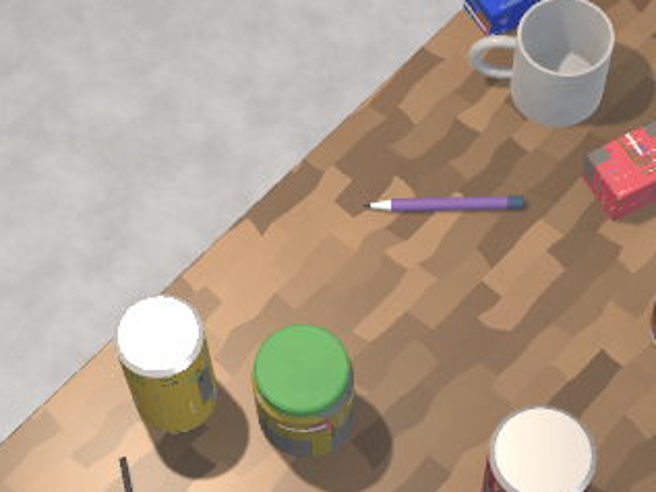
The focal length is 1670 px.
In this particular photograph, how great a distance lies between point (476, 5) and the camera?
1.433 metres

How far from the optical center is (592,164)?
4.427 feet

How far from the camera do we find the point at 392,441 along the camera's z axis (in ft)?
4.224

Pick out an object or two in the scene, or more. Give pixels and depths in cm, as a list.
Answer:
- mug (557,48): 143.6 cm

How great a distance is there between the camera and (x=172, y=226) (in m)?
2.385

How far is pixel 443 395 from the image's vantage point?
4.275 ft
